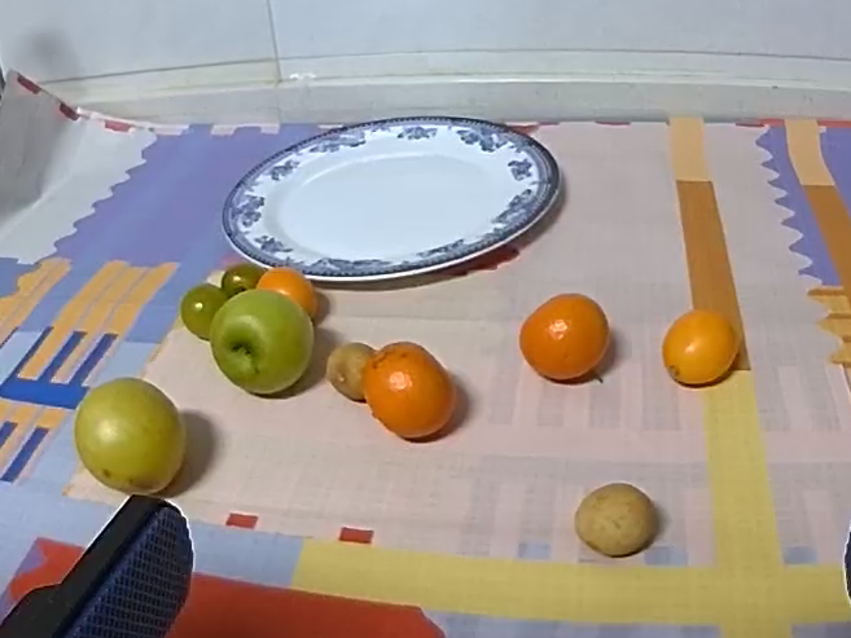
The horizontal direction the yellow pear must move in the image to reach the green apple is right.
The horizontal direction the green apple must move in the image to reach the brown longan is right.
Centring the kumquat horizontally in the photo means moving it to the left.
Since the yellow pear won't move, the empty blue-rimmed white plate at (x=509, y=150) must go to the left in the image to meet it.
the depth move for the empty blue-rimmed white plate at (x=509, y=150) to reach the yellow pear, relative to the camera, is closer
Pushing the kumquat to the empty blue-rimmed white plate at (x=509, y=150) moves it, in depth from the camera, farther
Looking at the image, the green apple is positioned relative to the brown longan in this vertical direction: up.
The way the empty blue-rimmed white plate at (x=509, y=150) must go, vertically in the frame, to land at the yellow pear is down.
